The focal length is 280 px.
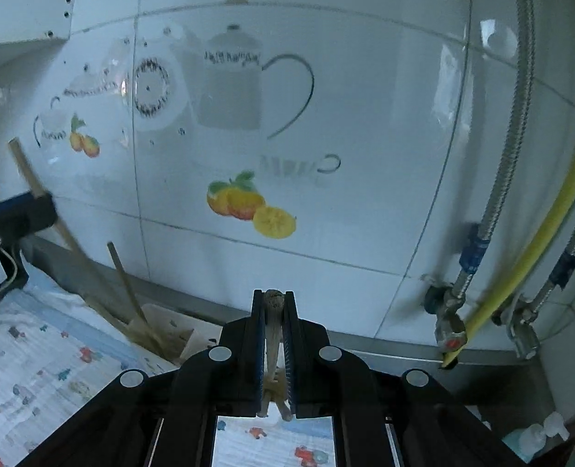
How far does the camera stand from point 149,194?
0.309m

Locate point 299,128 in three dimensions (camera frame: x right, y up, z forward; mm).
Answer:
(12, 95, 245)

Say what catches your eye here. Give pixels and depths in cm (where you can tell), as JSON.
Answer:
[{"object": "yellow hose", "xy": [566, 196]}, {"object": "holder", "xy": [167, 327], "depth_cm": 31.8}, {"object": "soap bottle", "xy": [536, 436]}, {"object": "patterned cloth", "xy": [40, 376]}]

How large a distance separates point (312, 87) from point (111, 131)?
0.781 feet

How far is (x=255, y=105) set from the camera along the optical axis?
0.241 m

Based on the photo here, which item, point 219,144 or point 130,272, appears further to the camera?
point 130,272

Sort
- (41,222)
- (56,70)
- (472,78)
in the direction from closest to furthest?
(41,222) → (472,78) → (56,70)

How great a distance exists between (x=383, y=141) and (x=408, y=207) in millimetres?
69

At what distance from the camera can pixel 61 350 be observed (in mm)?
338

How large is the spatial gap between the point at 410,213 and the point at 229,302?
9.85 inches

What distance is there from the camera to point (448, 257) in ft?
0.908

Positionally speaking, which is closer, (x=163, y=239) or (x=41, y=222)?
(x=41, y=222)

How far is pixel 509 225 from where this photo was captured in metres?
0.241

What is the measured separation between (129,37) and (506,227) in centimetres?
45.9

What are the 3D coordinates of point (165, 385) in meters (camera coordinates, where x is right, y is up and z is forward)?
(-0.034, -0.044, 0.068)

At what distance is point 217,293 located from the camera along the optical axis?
14.32 inches

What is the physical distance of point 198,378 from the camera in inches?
2.60

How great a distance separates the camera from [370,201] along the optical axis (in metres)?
0.266
